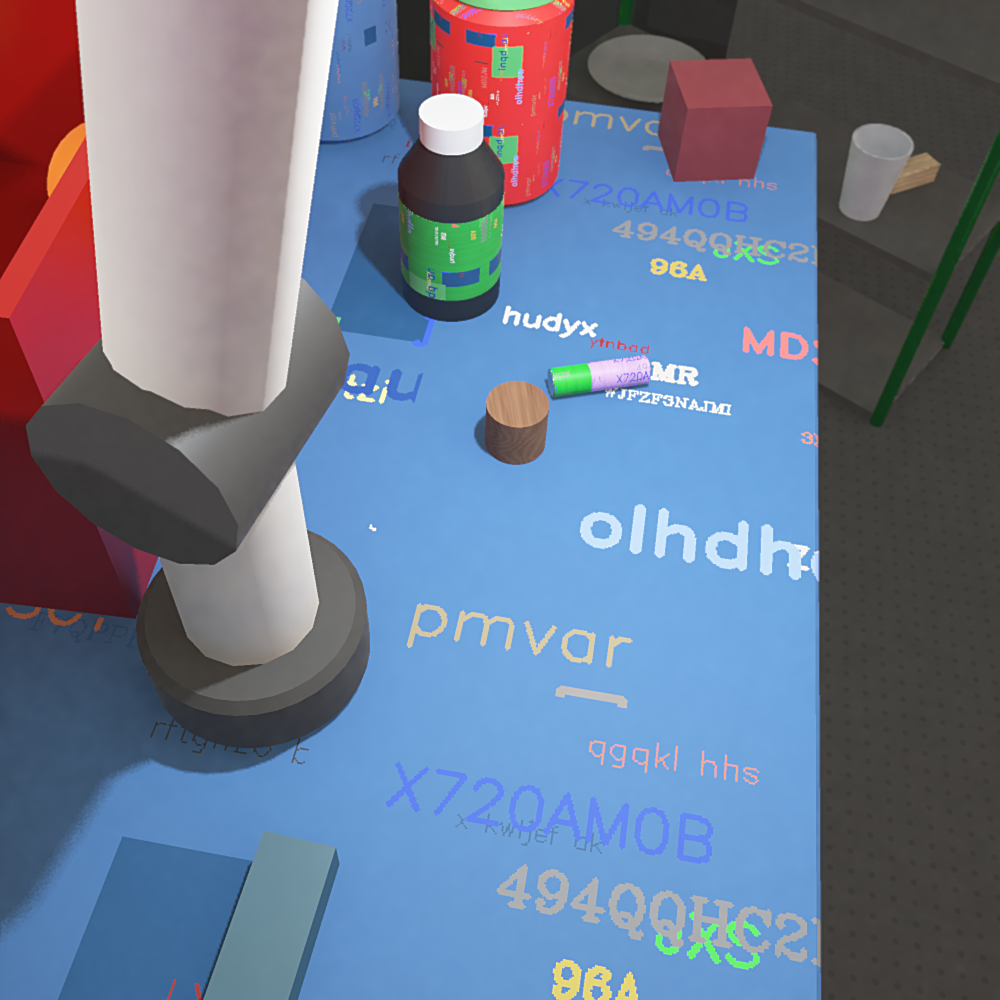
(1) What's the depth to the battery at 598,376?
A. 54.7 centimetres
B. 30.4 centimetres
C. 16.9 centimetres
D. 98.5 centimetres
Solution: A.
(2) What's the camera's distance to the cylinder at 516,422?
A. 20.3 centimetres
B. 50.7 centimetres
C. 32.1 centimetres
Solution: B.
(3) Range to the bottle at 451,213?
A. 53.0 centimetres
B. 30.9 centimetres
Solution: A.
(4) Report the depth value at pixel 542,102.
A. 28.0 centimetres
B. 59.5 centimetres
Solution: B.
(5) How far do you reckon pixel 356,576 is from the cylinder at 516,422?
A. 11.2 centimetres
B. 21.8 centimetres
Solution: A.
